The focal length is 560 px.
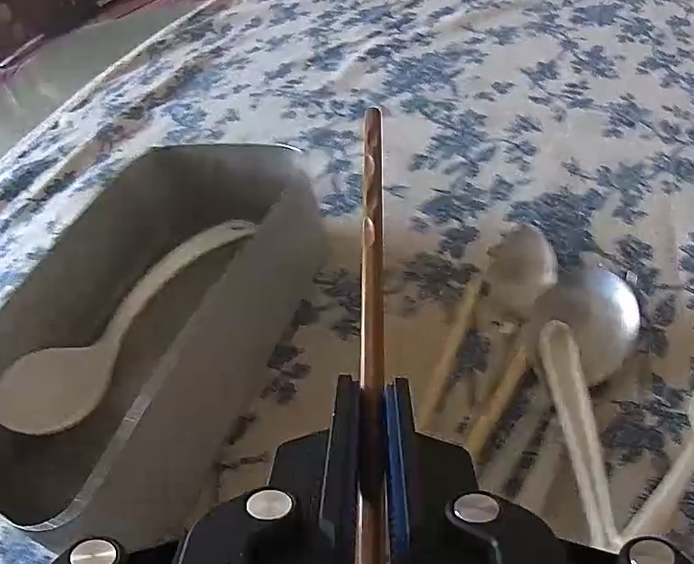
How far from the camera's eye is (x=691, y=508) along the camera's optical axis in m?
0.155

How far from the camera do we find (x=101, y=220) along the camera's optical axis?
28.9cm

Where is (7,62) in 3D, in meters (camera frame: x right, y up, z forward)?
(-1.060, 0.661, 1.416)

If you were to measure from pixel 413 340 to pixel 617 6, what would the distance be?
16.60 inches

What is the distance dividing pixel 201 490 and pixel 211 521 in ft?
0.471

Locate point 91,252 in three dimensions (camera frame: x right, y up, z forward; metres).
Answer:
(-0.139, 0.015, 0.284)

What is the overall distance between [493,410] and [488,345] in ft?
0.108

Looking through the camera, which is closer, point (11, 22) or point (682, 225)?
point (682, 225)

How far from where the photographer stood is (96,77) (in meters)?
0.622

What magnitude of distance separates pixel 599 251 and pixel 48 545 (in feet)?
0.850

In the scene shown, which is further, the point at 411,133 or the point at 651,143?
the point at 411,133

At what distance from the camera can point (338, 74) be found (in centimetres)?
44.7

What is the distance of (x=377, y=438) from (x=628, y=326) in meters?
0.130

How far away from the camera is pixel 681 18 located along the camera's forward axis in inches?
16.03

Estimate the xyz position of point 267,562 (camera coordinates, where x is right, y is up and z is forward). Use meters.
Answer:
(-0.011, -0.039, 0.072)

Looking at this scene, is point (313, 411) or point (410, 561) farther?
point (313, 411)

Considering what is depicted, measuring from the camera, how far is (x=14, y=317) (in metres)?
0.243

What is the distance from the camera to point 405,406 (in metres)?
0.110

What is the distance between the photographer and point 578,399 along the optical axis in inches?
7.43

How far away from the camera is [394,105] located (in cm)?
38.0

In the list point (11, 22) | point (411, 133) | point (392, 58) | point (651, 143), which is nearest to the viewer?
point (651, 143)

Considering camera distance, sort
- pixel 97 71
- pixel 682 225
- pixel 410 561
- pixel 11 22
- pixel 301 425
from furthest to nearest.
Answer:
pixel 11 22 → pixel 97 71 → pixel 682 225 → pixel 301 425 → pixel 410 561

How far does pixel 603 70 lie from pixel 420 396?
294 mm
